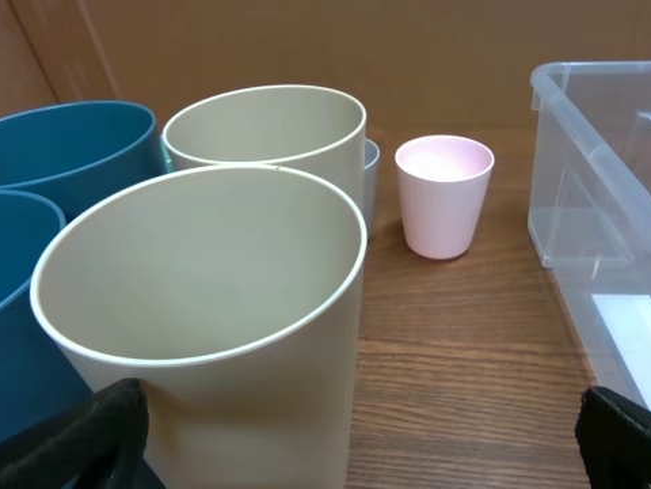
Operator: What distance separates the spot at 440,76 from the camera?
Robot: The camera is separated from the spot at 440,76 by 54.8 cm.
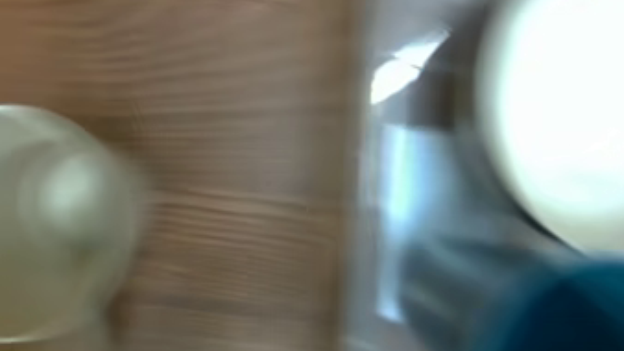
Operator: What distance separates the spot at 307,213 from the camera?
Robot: The camera is separated from the spot at 307,213 by 39.4 cm.
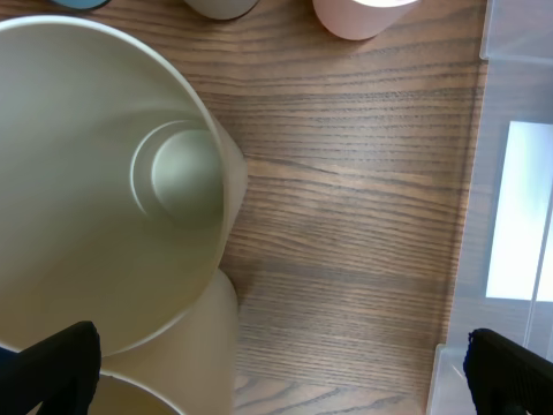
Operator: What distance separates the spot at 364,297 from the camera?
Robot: The camera is separated from the spot at 364,297 by 27.0 cm.
